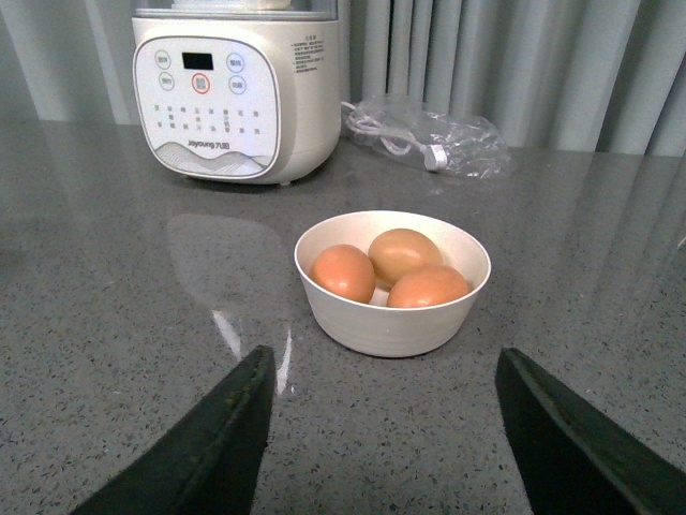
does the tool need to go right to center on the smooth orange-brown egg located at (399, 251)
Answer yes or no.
yes
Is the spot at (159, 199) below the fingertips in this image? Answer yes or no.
No.
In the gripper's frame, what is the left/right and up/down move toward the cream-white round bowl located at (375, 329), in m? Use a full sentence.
It's 0.009 meters to the right and 0.077 meters down in the gripper's frame.
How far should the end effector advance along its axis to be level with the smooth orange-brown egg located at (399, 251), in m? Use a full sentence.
The axial distance from the jaws to the smooth orange-brown egg located at (399, 251) is 0.172 meters.
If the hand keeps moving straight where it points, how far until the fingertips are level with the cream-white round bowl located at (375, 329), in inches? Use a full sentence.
Measured along the approach axis, the fingertips are short of the cream-white round bowl located at (375, 329) by 4.1 inches.
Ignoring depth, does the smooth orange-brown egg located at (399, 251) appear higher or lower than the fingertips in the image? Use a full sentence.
In the image, the smooth orange-brown egg located at (399, 251) appears higher than the fingertips.
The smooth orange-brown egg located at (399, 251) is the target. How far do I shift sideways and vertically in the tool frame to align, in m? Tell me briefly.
You'd move 0.028 meters to the right and 0.065 meters down.
